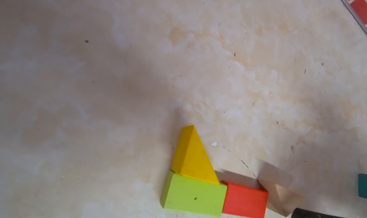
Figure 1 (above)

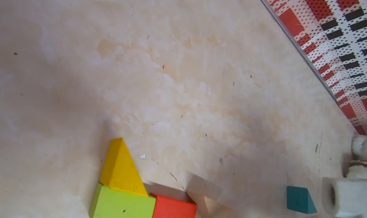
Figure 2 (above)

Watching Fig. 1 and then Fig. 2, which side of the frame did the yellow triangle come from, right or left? Right.
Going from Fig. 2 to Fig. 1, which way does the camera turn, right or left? Left.
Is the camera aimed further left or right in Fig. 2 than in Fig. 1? Right.
